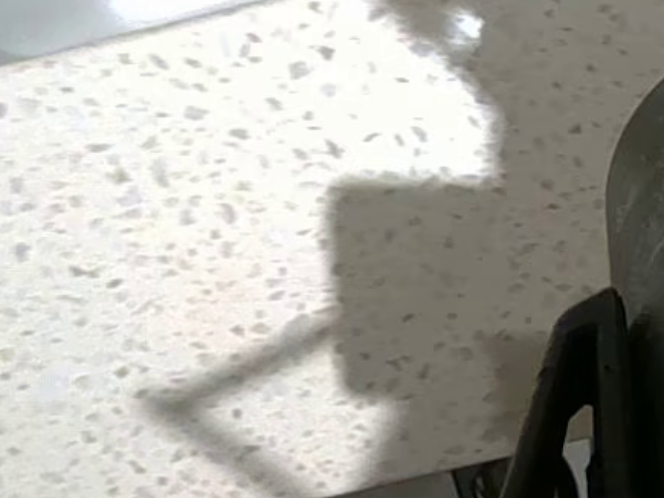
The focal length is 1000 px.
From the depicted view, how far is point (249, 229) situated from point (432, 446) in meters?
0.078

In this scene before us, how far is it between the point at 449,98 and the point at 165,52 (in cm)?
7.1

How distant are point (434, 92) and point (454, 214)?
0.031 meters

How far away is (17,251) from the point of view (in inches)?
11.43

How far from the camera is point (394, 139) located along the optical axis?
0.264 m

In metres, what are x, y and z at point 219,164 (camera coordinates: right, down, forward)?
(-0.028, -0.021, 0.274)

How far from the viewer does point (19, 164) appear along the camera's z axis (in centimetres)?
28.5

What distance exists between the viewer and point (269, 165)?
272 mm

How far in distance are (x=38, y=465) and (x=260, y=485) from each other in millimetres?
63

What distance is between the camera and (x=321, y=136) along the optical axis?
26.7 centimetres

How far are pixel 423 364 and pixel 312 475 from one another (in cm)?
4.8

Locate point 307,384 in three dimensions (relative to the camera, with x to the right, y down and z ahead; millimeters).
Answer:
(-6, 38, 284)

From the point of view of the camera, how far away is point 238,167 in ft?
0.898

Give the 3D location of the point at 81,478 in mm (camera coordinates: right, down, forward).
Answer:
(-71, 67, 303)

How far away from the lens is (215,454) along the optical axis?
0.294 m

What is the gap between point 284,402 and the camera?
28.6 cm

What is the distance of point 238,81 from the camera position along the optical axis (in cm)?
26.9
